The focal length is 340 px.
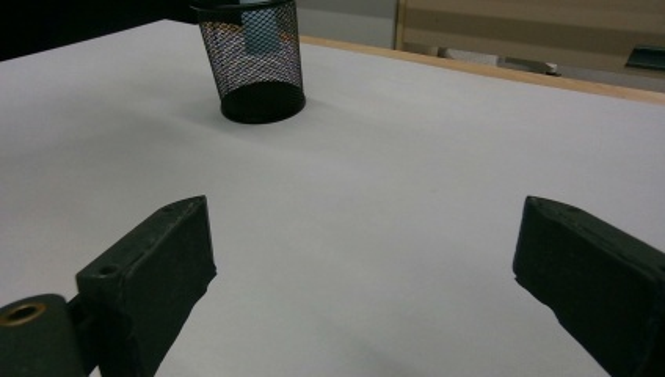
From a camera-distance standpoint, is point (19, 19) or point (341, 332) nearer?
point (341, 332)

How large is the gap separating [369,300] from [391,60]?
340 mm

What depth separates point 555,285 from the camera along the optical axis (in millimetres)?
80

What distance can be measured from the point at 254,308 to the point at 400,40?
4.930 feet

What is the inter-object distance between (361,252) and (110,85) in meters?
0.370

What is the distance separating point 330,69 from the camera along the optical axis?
405 mm

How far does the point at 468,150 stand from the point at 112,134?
0.999ft

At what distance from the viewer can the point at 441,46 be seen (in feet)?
4.592

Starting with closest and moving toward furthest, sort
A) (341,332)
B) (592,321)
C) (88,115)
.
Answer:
(592,321), (341,332), (88,115)

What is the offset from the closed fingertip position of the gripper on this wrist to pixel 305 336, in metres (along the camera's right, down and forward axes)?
(-0.021, 0.061, 0.041)

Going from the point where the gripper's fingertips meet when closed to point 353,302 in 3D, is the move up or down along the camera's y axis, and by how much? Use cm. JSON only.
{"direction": "down", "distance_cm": 4.9}

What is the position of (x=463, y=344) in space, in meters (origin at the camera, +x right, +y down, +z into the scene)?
(0.058, 0.069, 0.149)

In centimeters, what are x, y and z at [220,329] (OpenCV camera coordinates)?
(-5.2, 6.5, 15.7)

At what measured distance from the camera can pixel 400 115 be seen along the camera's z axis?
313 millimetres

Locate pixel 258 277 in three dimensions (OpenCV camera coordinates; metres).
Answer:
(-0.039, 0.047, 0.179)

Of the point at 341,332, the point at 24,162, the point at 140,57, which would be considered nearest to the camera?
the point at 341,332

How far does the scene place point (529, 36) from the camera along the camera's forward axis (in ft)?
3.987

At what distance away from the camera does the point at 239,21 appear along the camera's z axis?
9.91 inches

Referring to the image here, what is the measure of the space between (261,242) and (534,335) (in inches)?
5.65

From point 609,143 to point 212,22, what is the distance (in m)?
0.321

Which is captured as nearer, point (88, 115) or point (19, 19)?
point (88, 115)

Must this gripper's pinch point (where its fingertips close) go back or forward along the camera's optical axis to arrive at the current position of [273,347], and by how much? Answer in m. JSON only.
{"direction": "forward", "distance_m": 0.038}

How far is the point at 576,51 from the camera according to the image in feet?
3.816

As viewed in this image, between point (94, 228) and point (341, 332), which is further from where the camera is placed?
point (94, 228)

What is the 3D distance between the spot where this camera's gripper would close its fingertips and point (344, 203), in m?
0.110

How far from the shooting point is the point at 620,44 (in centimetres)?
108.9

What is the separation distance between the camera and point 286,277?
0.587ft
